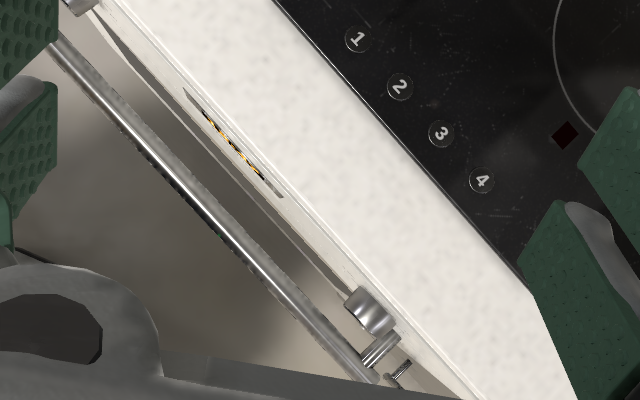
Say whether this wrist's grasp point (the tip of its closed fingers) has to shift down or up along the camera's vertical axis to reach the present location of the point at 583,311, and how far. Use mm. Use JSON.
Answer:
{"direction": "down", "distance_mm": 39}

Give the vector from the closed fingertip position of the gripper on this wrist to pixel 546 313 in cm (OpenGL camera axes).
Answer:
(4.9, -4.2, -0.6)

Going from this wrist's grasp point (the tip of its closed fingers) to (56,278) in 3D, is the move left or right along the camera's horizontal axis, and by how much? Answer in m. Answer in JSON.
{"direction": "left", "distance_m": 0.021}

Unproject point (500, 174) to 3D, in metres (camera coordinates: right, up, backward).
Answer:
(0.118, 0.017, -0.387)

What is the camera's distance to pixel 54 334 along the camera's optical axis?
3.9cm

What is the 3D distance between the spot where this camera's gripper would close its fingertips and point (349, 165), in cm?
25.2

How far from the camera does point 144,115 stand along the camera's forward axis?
4.089 feet

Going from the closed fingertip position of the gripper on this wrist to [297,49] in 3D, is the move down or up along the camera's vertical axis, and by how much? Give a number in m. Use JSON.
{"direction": "up", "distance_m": 0.079}

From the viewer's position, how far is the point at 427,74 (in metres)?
0.382

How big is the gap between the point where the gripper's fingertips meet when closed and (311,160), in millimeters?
248

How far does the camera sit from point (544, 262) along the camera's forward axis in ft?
0.454

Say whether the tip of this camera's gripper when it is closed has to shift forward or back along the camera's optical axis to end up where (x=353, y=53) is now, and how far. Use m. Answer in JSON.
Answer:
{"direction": "forward", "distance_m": 0.247}

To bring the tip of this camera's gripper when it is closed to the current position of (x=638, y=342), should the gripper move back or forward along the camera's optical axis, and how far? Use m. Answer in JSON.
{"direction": "back", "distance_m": 0.023}

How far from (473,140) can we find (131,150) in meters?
0.990

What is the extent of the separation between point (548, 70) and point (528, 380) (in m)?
0.206

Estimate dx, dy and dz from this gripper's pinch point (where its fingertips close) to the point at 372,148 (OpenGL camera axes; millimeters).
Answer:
(32, 17, -254)

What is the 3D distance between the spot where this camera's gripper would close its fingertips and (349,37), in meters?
0.260

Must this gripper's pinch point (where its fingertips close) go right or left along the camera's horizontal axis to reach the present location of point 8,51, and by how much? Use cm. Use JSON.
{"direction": "left", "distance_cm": 5.1}

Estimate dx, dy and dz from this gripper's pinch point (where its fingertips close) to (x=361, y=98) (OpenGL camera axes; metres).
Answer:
(0.024, 0.048, -0.248)

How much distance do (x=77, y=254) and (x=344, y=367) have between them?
84.7cm
